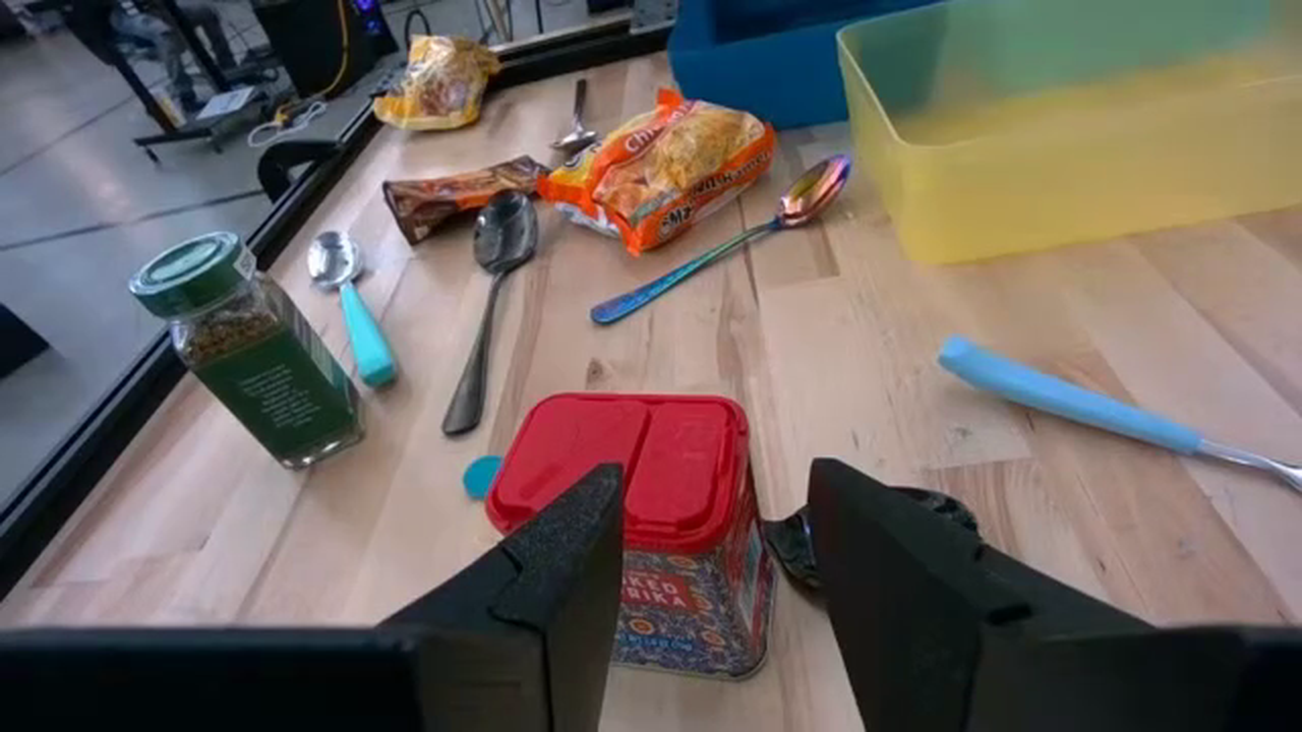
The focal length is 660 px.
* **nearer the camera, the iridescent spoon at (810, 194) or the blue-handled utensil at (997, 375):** blue-handled utensil
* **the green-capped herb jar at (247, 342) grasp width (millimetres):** 48
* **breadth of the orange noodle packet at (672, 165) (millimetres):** 75
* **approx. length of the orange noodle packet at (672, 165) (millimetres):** 115
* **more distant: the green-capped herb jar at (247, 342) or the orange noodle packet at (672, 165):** orange noodle packet
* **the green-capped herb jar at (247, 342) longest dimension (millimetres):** 111
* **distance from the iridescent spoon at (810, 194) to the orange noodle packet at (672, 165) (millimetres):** 81
